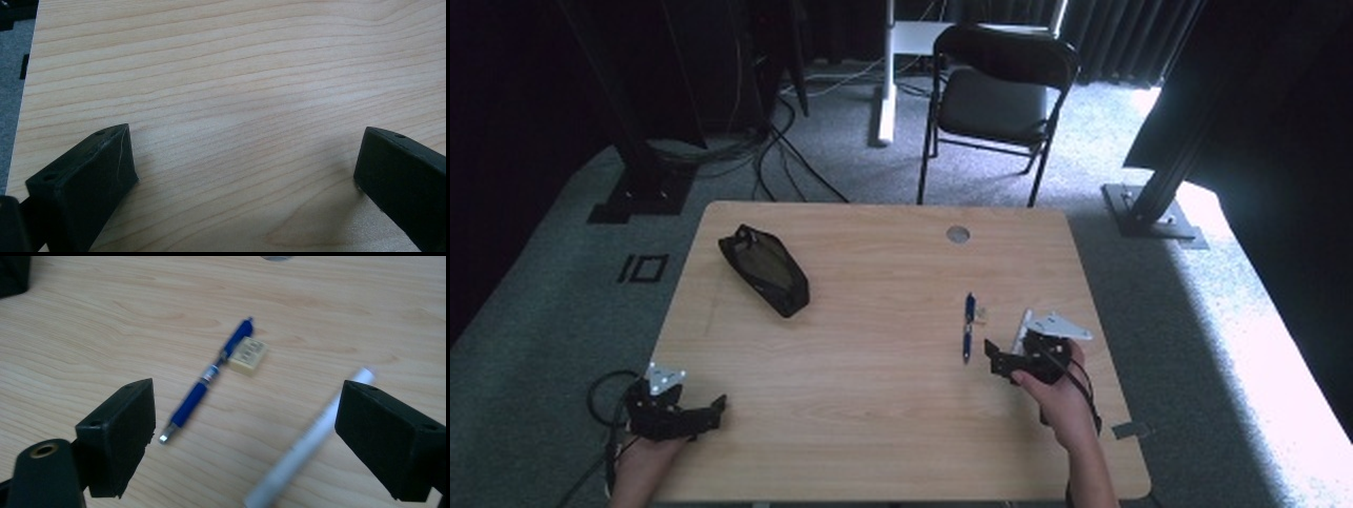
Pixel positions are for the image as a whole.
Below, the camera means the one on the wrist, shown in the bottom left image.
measured depth of the white pen @ 309,433: 15.2 centimeters
pixel 38,284 depth: 31.3 centimeters
more remote of the blue pen @ 209,378 and pixel 20,268: pixel 20,268
pixel 35,366 distance from viewpoint: 22.1 centimeters
distance camera to pixel 110,406: 7.2 centimeters
pixel 403,351 distance from viewpoint: 20.2 centimeters
dist the blue pen @ 209,378 to the white pen @ 309,433: 8.6 centimeters
